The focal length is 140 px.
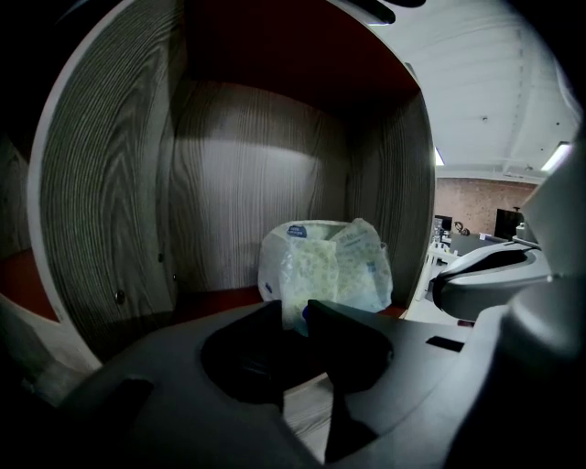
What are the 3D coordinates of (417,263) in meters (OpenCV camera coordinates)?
(0.136, 0.032, 0.119)

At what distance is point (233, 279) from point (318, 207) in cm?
15.0

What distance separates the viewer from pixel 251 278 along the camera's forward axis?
171mm

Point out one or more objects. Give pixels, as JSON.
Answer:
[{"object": "shelf", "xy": [109, 201]}]

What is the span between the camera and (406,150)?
118mm

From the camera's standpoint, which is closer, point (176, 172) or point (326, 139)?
point (176, 172)

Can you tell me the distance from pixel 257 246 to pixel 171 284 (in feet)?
0.349

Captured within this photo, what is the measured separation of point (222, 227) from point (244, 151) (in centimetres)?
8.9

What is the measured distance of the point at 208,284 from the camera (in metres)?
0.148

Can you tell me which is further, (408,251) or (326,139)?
(326,139)

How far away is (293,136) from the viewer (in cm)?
15.8

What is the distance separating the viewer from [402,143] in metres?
0.120

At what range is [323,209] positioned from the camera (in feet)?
0.654

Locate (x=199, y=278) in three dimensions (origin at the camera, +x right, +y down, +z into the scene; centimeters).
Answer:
(-11.0, 5.1, 14.2)

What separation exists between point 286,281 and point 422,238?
147 mm

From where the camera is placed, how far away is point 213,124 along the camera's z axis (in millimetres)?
116

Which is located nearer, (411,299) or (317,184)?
(411,299)

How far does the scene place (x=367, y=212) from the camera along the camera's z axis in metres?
0.180
